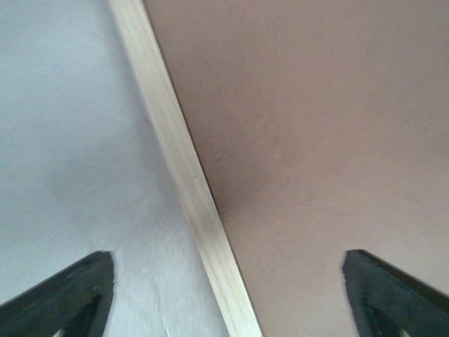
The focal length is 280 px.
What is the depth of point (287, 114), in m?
0.16
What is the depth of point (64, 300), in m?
0.07
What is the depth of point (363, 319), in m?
0.08
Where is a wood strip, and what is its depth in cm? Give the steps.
Location: (131, 19)
Edges: (171, 173), (199, 163)
Apparent span = √((199 - 171)² + (173 - 163)²) = 30 px
Physical span ≈ 1.6 cm
Distance from the camera = focal length · physical span / apparent span = 280 · 1.6 / 30 = 14.9 cm
